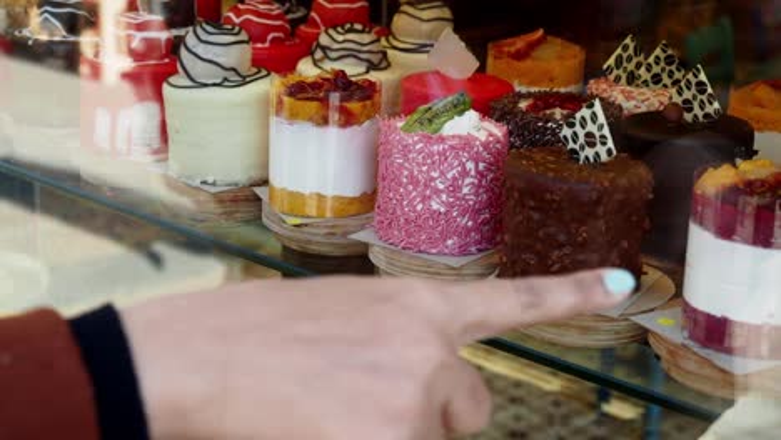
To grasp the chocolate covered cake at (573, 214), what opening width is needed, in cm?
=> 7.2 centimetres
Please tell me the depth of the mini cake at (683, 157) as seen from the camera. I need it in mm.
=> 934 millimetres
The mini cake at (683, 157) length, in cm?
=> 9.9 centimetres
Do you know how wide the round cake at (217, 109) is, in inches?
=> 2.4 inches
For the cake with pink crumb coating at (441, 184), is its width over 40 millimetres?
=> yes
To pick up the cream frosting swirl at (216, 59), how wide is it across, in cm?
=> 4.4 centimetres
